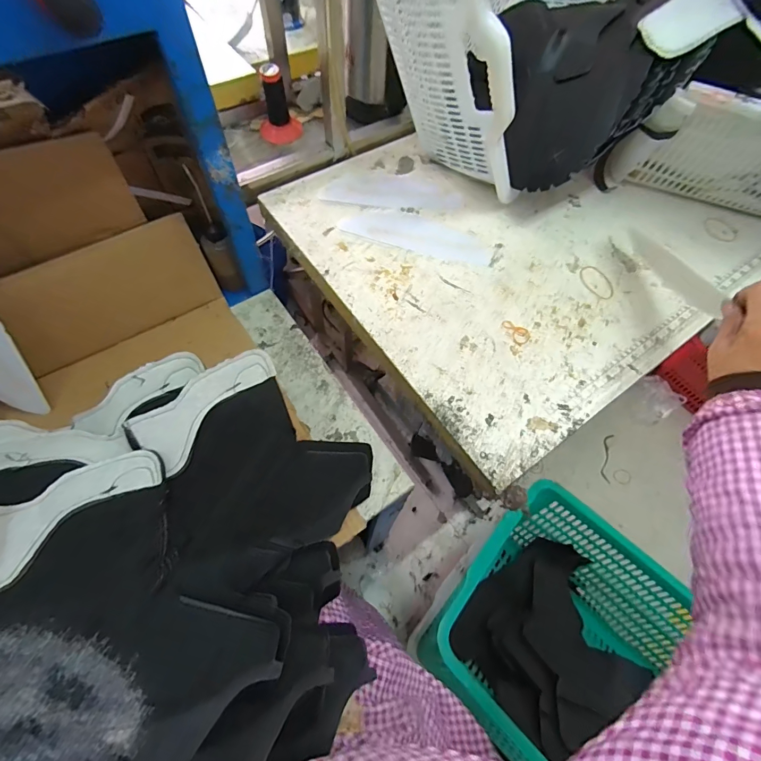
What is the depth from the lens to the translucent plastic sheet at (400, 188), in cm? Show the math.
Edges: (320, 191), (463, 203)
Actual size parallel to the image plane: about 22.2 cm
Size in pixels = sqrt((463 - 320)^2 + (203 - 191)^2) = 144 px
Focal length: about 400 px
Depth = focal length * actual size / size in pixels = 400 * 22.2 / 144 = 61.7 cm
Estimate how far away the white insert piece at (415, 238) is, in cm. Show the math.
Edges: (347, 215), (493, 256)
Actual size parallel to the image plane: about 21.8 cm
Size in pixels = sqrt((493 - 347)^2 + (256 - 215)^2) = 152 px
Depth = focal length * actual size / size in pixels = 400 * 21.8 / 152 = 57.4 cm
